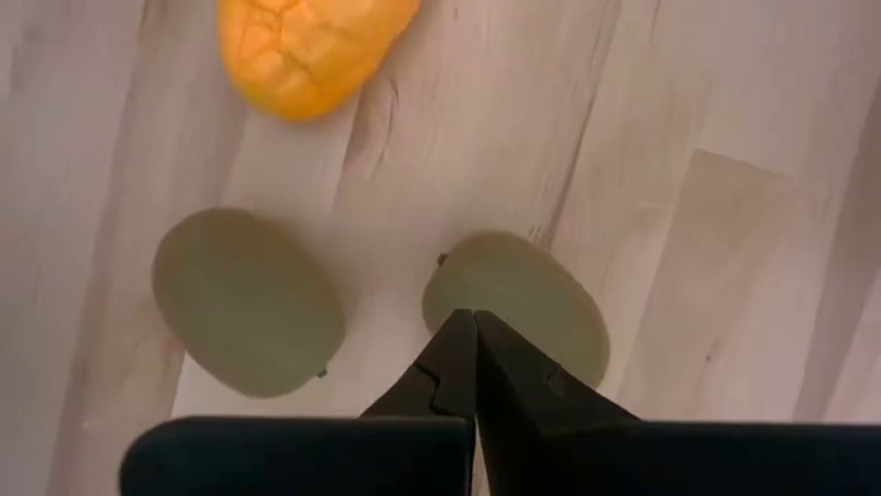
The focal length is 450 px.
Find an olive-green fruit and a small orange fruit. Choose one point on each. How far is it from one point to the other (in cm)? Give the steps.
Olive-green fruit: at (245, 296), depth ≈ 14.1 cm
Small orange fruit: at (304, 47), depth ≈ 13.7 cm
Difference in the image plane ≈ 8.0 cm
Depth difference = 14.1 − 13.7 = 0.4 cm
Straight-line distance = √(difference in the image plane² + depth difference²) = √(8.0² + 0.4²) = 8.0 cm
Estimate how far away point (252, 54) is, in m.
0.14
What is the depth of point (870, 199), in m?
0.19
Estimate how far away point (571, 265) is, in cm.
18.8
